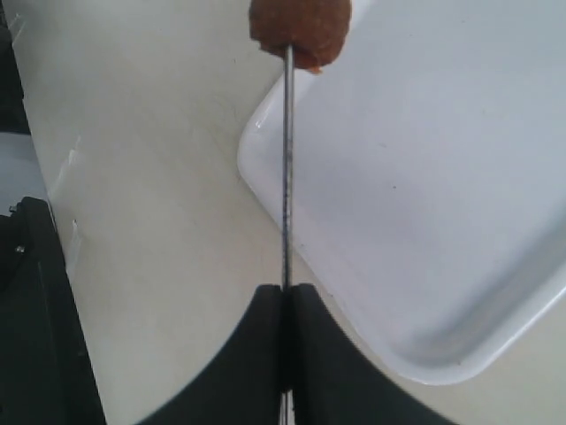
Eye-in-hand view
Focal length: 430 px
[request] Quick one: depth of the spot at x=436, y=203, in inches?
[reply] 7.6
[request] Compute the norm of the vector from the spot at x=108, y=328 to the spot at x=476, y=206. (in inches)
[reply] 11.0
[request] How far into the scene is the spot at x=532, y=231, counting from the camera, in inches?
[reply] 6.5
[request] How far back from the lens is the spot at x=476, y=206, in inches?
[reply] 7.1
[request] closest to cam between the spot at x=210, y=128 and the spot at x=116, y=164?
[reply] spot at x=210, y=128
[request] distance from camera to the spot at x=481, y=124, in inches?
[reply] 7.5
